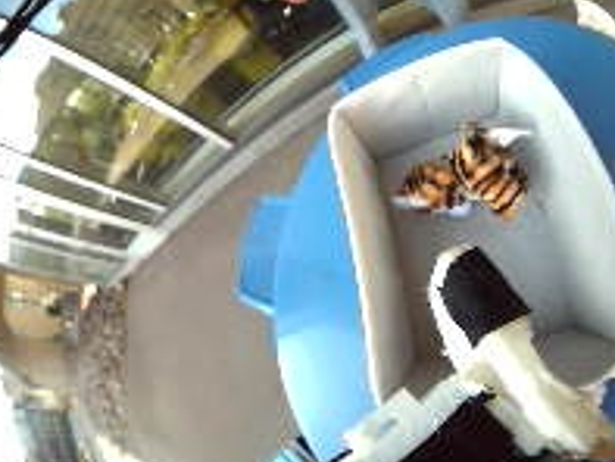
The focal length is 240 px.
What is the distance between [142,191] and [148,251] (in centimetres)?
108.7

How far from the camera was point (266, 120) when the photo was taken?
5.102 feet

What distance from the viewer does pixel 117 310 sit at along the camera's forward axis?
10.473ft

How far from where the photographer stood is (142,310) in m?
2.693

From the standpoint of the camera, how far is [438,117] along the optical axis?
0.280 metres

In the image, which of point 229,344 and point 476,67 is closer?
point 476,67

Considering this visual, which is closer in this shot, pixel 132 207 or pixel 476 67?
pixel 476 67

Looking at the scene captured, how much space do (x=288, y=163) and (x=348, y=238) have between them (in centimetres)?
137.1

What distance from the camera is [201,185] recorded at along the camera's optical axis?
200.5 centimetres

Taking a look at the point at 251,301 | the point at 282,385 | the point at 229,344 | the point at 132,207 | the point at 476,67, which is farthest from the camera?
the point at 132,207

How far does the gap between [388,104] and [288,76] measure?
1542mm

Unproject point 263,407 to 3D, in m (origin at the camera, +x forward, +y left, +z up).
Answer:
(1.314, 0.300, -1.141)

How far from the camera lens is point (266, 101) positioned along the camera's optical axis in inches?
63.62

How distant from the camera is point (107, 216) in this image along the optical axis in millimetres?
2086

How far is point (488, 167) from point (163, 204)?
8.410ft

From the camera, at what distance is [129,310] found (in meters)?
3.035

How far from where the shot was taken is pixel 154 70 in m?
1.203

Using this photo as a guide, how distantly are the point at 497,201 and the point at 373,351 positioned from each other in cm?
18.7

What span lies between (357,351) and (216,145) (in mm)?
1909

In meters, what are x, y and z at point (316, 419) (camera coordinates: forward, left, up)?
(0.348, -0.011, -0.331)

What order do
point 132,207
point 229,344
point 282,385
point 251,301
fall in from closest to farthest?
1. point 251,301
2. point 282,385
3. point 229,344
4. point 132,207

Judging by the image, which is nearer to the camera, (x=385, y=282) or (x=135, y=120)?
(x=385, y=282)

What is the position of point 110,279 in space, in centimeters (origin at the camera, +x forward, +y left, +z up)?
(331.7, 335.1, -82.2)
